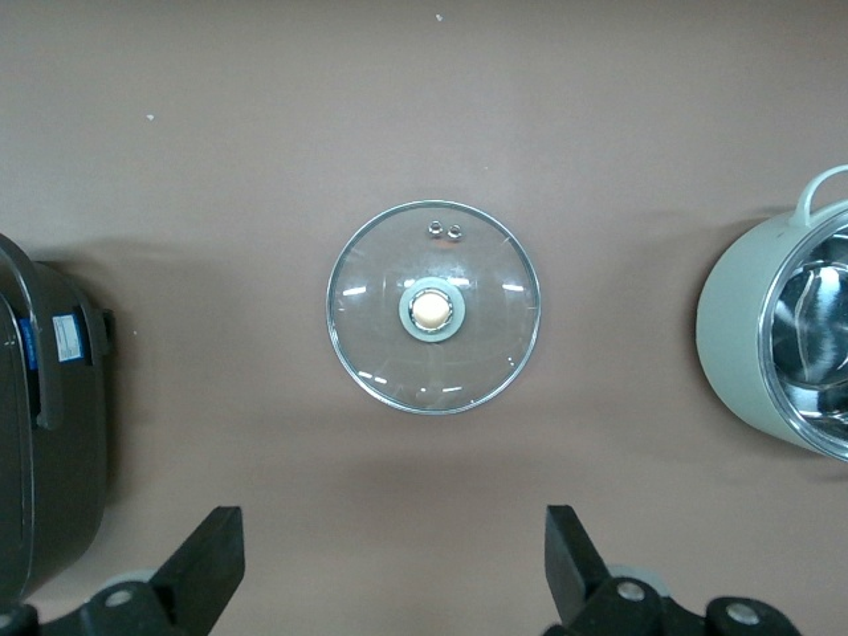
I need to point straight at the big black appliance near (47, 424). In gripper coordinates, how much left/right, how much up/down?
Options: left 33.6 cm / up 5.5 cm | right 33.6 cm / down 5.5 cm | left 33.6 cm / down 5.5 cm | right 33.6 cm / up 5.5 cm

left 33.6 cm / down 5.5 cm

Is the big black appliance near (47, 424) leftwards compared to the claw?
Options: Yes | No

Yes

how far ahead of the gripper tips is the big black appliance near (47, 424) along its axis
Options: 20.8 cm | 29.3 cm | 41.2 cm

29.3 cm

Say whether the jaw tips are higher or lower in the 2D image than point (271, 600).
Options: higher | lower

higher

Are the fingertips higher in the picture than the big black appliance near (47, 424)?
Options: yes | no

no

